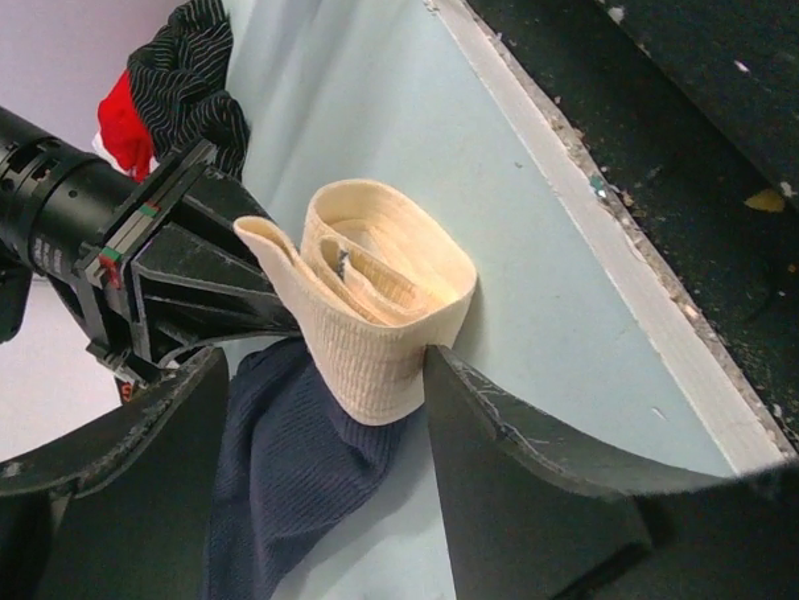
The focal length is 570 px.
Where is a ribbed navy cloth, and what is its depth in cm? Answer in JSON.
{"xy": [185, 105], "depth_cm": 37.9}
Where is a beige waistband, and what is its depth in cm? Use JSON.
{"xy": [375, 282], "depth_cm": 16.8}
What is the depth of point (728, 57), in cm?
10.4
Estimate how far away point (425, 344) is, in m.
0.15
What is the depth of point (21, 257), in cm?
24.0
